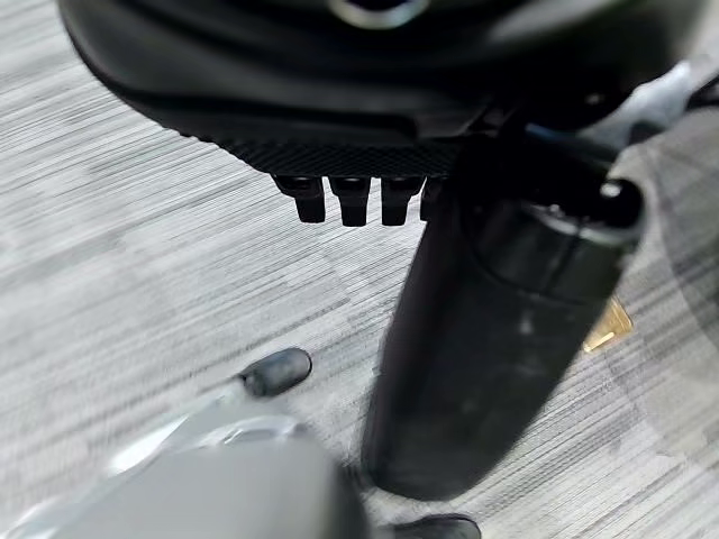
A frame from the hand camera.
**How far is the spot at <418, 506> from me, looking through this camera, in centimetres?**
55.8

**please estimate depth for the spot at <228, 249>
Give it in centimetres.**
60.0

**How far does the spot at <652, 204> sit from the spot at <418, 506>, in centimetres?**
75.9

**When you look at this photo, can you tell me which of the two, the spot at <7, 317> or the spot at <310, 154>, is positioned farther away from the camera that took it?**
spot at <7, 317>

**The spot at <661, 54> further away than the spot at <666, 465>?**
No

**Please estimate how far the spot at <661, 54> lies from the spot at <228, 249>. Give it in centimetres.**
63.3

**Distance of the spot at <652, 204> from the lens, in centimetres?**
72.3

